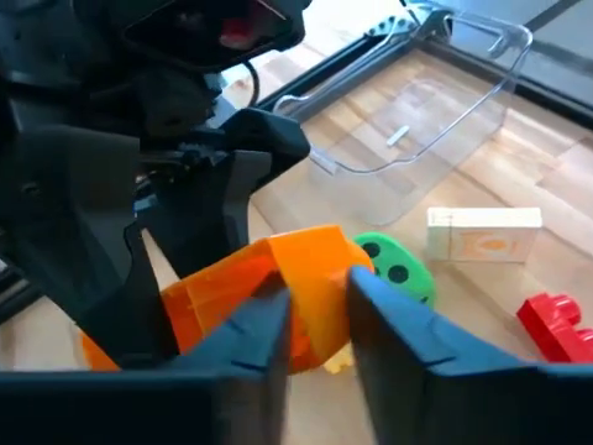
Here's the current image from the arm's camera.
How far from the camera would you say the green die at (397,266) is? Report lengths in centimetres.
roughly 33.6 centimetres
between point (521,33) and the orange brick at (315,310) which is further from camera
point (521,33)
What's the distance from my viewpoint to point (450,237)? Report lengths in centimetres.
roughly 37.3 centimetres
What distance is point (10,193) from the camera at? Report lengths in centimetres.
roughly 9.9 centimetres
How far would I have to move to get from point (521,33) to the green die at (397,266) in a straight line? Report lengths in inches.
roughly 11.9 inches
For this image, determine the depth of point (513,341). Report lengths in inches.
roughly 13.9 inches
